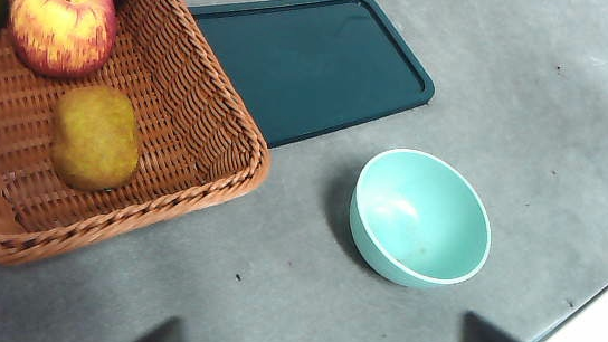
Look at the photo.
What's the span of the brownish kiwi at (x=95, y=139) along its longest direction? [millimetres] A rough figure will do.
approximately 69 millimetres
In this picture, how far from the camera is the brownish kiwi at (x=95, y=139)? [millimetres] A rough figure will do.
approximately 322 millimetres
